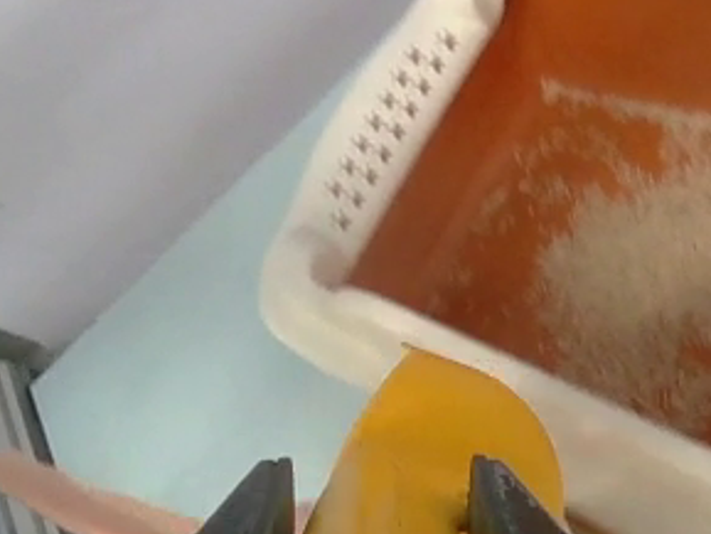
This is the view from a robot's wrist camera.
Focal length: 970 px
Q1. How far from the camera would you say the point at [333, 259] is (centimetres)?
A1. 56.4 centimetres

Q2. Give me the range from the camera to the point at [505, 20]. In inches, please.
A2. 23.8 inches

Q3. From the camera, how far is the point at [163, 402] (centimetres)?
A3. 75.4 centimetres

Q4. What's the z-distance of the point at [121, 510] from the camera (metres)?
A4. 0.338 metres

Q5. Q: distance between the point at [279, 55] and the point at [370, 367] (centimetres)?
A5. 38.4 centimetres

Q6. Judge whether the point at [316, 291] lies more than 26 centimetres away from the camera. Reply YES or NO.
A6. YES

